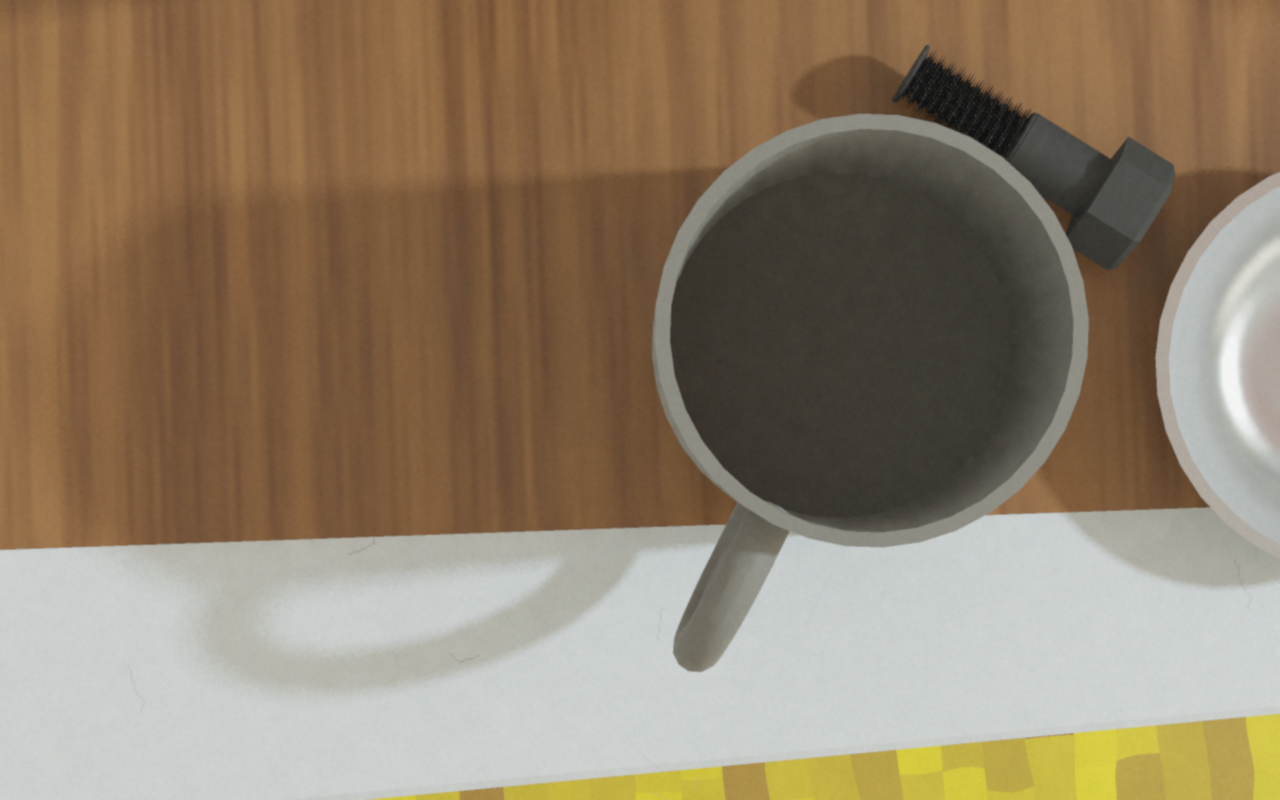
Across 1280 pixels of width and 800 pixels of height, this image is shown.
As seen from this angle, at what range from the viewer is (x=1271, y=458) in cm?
67.5

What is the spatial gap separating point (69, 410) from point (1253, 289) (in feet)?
0.911

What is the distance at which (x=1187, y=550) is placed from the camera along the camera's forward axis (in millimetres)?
681

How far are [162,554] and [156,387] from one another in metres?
0.039

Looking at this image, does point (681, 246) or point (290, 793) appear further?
point (290, 793)

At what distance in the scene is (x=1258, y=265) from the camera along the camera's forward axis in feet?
2.211

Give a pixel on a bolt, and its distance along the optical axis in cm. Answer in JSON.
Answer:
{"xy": [1051, 160], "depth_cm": 66.1}

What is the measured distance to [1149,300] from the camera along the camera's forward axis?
68.1cm

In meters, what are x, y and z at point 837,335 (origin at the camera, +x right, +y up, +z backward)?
(0.046, 0.015, -0.677)

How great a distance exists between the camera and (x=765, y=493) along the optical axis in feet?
2.218

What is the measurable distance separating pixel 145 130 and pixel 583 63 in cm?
10.4

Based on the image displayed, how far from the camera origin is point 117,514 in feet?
2.231

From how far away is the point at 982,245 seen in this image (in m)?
0.671

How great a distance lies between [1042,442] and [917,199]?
0.374 ft

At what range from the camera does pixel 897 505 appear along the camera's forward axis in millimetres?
676

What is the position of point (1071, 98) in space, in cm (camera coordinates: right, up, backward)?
(10.1, 7.1, -68.1)

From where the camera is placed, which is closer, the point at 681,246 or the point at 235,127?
the point at 681,246
